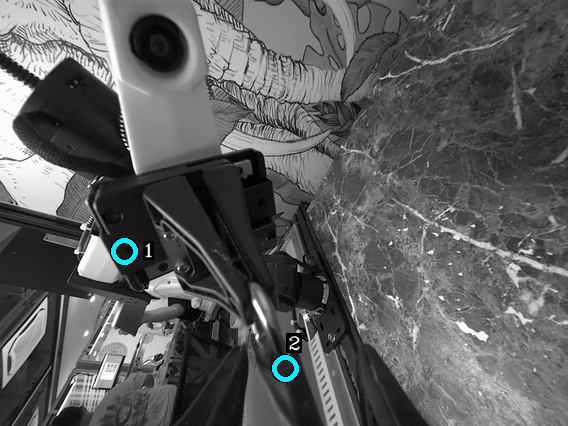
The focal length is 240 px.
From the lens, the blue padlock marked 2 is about 81 mm away.
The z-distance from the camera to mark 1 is 137 mm.
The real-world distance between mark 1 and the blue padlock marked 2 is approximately 109 mm.
